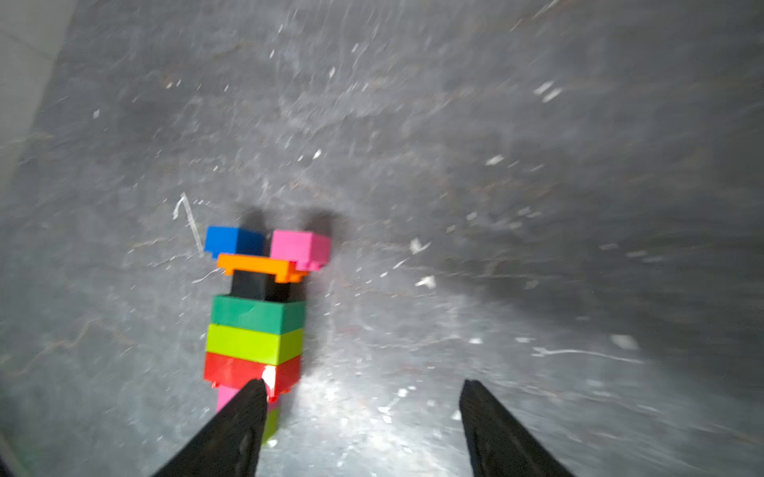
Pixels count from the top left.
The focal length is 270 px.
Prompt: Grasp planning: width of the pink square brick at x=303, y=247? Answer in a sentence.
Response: The real width of the pink square brick at x=303, y=247 is roughly 2.5cm.

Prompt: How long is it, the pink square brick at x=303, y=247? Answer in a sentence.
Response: The length of the pink square brick at x=303, y=247 is about 4.2cm.

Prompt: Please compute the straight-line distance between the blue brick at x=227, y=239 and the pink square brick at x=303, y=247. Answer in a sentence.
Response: Taking depth into account, the blue brick at x=227, y=239 and the pink square brick at x=303, y=247 are 6.8cm apart.

